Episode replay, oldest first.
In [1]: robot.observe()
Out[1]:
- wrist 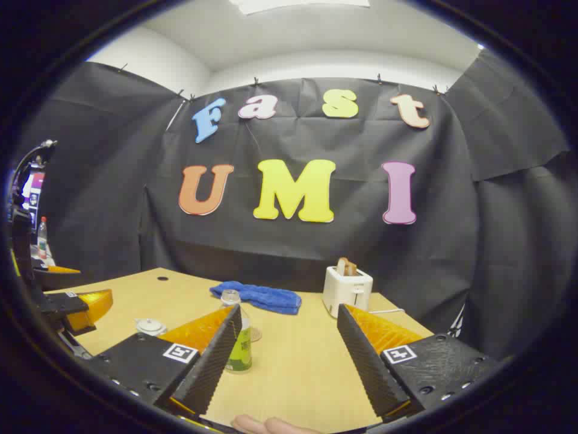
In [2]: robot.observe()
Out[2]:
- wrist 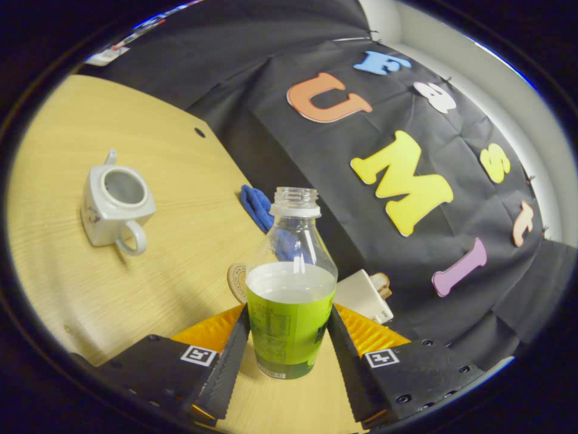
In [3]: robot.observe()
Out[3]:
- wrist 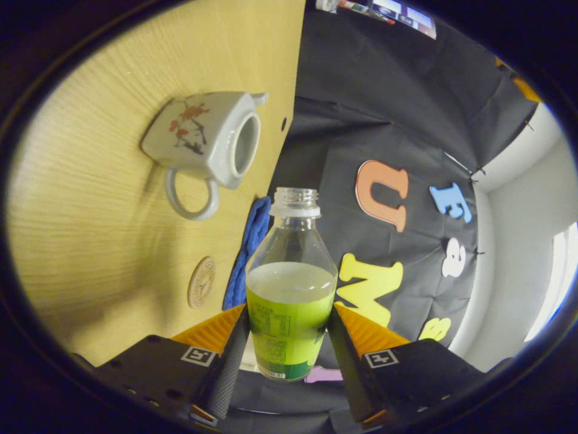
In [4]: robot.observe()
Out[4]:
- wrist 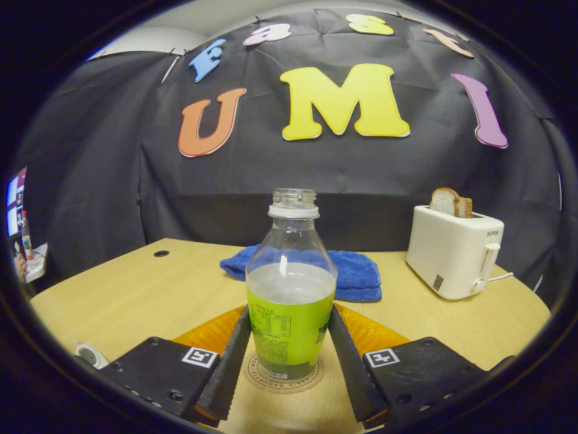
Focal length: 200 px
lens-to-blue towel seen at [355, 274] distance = 12.8 inches.
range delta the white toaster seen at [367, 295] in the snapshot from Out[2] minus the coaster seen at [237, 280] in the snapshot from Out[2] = 6.4 inches.
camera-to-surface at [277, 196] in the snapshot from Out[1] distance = 33.6 inches.
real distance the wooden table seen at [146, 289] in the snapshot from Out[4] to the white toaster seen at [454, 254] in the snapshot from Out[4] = 23.5 inches.
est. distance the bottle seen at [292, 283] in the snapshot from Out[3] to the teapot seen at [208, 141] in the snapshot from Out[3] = 3.9 inches.
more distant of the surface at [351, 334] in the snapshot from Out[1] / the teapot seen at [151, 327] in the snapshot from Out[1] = The teapot seen at [151, 327] in the snapshot from Out[1].
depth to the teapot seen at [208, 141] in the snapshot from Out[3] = 3.4 inches.
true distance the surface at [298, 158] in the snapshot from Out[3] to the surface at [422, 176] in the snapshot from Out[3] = 29.5 inches.
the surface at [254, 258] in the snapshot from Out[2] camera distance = 4.7 inches.
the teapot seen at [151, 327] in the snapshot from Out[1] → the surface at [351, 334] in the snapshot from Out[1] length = 18.1 inches.
